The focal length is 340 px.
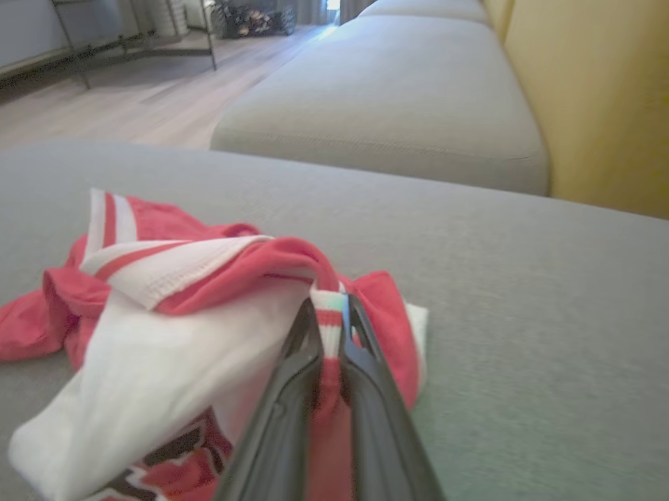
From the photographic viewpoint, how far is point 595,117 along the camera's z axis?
0.45 m

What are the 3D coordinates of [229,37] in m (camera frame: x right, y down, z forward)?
(-0.873, -1.773, 2.940)

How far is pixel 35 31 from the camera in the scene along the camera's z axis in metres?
1.85

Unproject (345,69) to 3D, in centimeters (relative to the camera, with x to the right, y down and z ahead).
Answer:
(2.2, -37.1, 73.1)

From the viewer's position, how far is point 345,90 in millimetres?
626

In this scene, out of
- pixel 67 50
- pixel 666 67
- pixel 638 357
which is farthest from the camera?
pixel 67 50

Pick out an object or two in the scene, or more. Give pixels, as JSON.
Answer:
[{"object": "garment", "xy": [172, 348]}]

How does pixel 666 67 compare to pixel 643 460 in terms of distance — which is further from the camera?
pixel 666 67

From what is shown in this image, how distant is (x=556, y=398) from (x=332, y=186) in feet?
0.82

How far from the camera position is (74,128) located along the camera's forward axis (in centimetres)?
147.9

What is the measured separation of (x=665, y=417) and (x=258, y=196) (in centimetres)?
31.7

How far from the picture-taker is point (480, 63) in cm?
80.9

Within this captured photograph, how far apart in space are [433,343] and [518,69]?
0.96 metres

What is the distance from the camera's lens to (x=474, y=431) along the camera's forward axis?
0.16 m

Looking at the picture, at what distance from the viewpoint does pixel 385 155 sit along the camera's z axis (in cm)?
52.9

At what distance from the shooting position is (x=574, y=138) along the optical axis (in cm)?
49.4

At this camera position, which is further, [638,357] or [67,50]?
[67,50]
